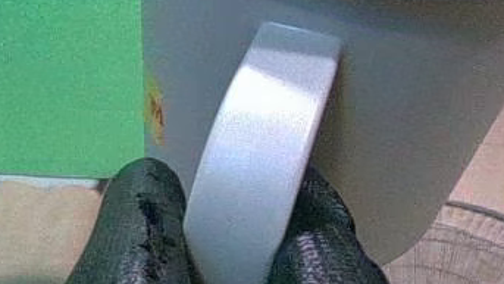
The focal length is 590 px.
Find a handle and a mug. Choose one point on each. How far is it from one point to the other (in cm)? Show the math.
Handle: pixel (257, 152), depth ≈ 6.7 cm
Mug: pixel (420, 8), depth ≈ 7.8 cm
Offset in the image plane ≈ 3.0 cm
Depth offset = 7.8 - 6.7 = 1.1 cm
Straight-line distance = √(offset in the image plane² + depth offset²) = √(3.0² + 1.1²) = 3.2 cm
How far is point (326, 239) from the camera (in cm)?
7.0
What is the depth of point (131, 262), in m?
0.066
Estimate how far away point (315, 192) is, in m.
0.075
